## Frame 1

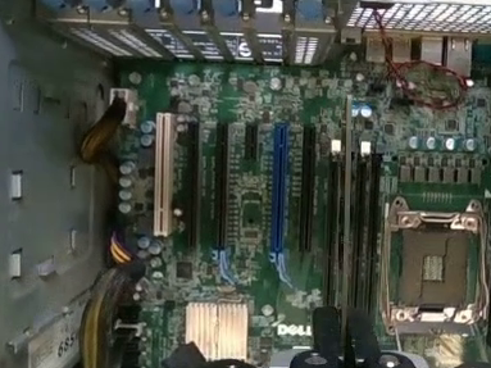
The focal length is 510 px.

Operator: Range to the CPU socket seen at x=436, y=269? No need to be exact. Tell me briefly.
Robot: 36 centimeters.
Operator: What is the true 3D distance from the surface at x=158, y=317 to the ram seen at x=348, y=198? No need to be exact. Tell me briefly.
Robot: About 16 centimeters, straight-line.
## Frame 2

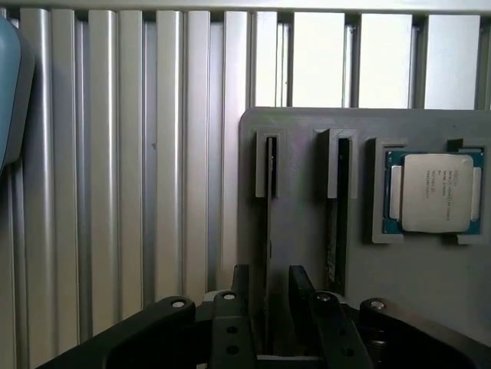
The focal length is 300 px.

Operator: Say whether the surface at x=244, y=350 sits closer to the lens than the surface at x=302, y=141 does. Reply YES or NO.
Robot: YES
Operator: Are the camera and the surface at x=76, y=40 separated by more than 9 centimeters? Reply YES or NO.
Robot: YES
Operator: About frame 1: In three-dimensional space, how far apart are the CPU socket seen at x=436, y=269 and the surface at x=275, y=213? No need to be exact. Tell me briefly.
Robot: About 13 centimeters, straight-line.
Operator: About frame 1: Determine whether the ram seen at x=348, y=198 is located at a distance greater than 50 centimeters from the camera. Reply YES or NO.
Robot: NO
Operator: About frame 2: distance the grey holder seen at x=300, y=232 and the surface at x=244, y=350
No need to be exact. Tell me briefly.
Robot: Close to 11 centimeters.
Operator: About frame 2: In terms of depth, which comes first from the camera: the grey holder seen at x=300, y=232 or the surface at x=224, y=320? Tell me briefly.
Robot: Should be the surface at x=224, y=320.
